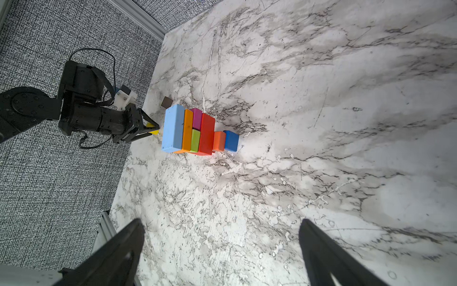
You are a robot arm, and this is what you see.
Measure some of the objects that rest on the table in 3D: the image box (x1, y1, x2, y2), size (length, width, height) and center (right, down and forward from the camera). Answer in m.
blue cube: [224, 130, 239, 152], [0.029, 0.010, 0.028], [0.007, -0.002, 0.280] m

